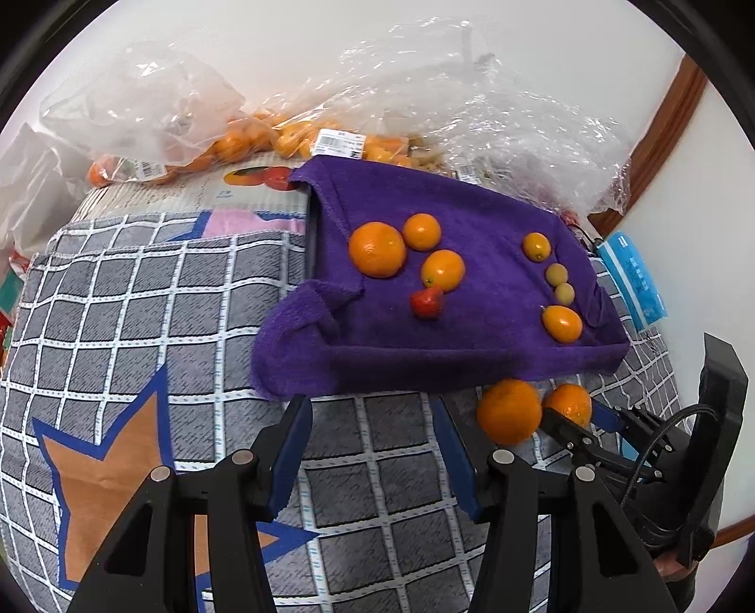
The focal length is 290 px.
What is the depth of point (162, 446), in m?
0.117
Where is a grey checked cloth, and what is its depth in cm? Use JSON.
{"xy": [383, 488], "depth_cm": 14.2}
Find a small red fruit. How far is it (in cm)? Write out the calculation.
Location: (425, 303)
Endpoints: (410, 303), (442, 303)
Size in pixels = 442 - 410 = 32 px
Physical size ≈ 2.2 cm
Distance from the camera = focal length * physical size / size in pixels = 290 * 2.2 / 32 = 19.9 cm
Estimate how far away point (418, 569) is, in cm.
11.7
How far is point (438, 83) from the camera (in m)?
0.255
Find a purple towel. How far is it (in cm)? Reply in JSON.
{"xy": [347, 333], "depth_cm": 18.1}
